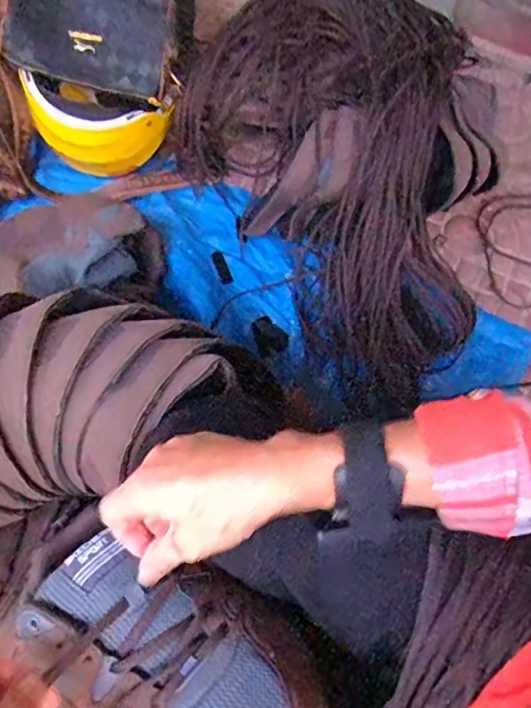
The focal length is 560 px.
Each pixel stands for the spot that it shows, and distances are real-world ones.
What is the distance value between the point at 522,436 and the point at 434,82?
64.2cm

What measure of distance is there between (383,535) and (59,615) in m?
0.212

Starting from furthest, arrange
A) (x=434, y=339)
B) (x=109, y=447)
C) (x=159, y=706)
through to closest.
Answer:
(x=434, y=339) → (x=109, y=447) → (x=159, y=706)

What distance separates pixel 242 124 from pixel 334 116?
145mm

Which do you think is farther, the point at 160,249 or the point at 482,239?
the point at 482,239

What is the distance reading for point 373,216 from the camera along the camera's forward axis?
2.551 ft

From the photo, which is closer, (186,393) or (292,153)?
(186,393)

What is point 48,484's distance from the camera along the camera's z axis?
1.416 ft

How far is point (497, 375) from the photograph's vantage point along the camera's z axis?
0.803 metres

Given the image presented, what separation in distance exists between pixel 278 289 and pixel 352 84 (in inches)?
12.22

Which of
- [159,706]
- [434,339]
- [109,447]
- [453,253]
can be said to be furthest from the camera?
[453,253]

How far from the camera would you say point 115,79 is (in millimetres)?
787

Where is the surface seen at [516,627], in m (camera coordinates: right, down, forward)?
(0.152, 0.165, 0.335)

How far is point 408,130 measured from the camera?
0.745 metres

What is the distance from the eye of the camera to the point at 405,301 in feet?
2.634

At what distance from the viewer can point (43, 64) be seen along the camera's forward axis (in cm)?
76.2

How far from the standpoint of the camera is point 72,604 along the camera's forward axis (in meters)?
0.346

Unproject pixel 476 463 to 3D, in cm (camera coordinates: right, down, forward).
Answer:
(10.7, 5.5, 28.0)

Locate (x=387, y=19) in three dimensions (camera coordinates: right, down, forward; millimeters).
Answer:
(179, -491, 813)

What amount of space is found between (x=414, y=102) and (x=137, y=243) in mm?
430

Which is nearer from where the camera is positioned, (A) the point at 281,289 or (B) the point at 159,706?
(B) the point at 159,706

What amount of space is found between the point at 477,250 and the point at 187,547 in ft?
2.487

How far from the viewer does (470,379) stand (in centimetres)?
80.0
